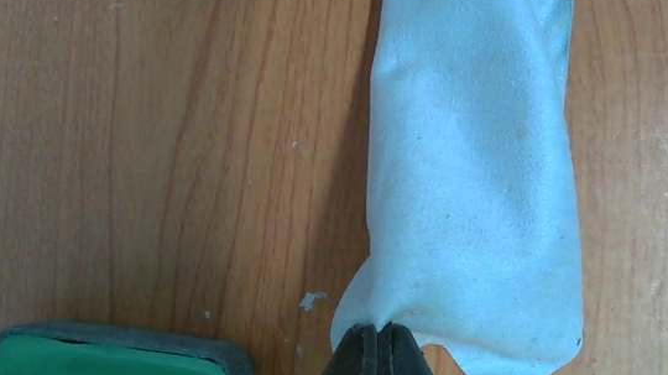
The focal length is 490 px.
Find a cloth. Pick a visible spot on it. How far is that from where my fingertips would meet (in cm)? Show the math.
Where the fingertips would meet: pixel (376, 358), depth ≈ 9.5 cm
Cloth: pixel (474, 265), depth ≈ 10.8 cm
Forward = object depth - fingertip depth = 10.8 - 9.5 = 1.3 cm
Right of the fingertips ≈ 2.2 cm
Down from the fingertips ≈ -1.6 cm
Straight-line distance = √(forward² + right² + down²) = √(1.3² + 2.2² + (-1.6)²) = 3.0 cm
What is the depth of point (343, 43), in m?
0.14
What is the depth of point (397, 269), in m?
0.10
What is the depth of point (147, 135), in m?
0.14
